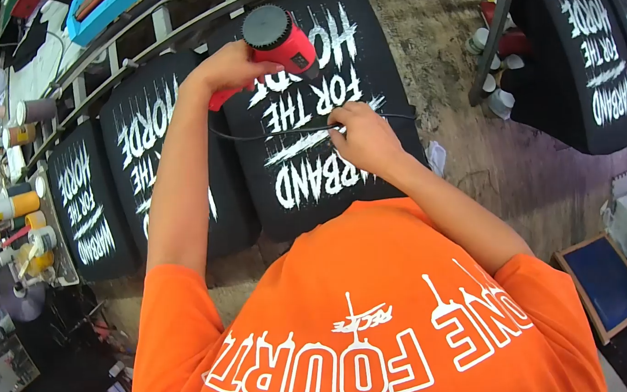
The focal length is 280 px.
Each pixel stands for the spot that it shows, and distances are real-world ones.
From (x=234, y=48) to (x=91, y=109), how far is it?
0.830m

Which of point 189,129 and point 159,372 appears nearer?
point 159,372

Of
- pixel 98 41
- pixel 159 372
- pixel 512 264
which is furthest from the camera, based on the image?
pixel 98 41

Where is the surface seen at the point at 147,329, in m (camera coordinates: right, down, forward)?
(-0.165, 0.133, 0.224)

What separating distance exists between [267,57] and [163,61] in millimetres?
464

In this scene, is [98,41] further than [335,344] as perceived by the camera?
Yes

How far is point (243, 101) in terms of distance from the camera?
0.622 meters

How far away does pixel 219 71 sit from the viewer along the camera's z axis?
1.109ft

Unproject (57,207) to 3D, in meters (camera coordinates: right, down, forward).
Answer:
(-1.059, 0.032, 0.815)

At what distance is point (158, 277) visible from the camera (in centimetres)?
26.8

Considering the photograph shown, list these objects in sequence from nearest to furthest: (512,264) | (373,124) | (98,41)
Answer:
(512,264)
(373,124)
(98,41)

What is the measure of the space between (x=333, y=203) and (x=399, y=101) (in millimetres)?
271

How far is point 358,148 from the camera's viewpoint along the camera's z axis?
15.37 inches

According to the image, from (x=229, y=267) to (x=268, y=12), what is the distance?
1600mm

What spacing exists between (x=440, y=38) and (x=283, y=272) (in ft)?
4.570

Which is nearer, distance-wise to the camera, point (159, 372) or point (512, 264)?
point (159, 372)

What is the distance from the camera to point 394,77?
1.851 feet

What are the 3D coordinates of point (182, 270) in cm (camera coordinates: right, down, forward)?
(-14.7, 8.3, 28.6)

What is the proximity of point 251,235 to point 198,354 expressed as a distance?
1.648 feet

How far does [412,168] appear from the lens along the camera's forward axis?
37.7cm

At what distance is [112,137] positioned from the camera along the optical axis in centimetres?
70.1

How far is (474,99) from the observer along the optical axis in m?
1.202

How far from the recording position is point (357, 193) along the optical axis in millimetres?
622
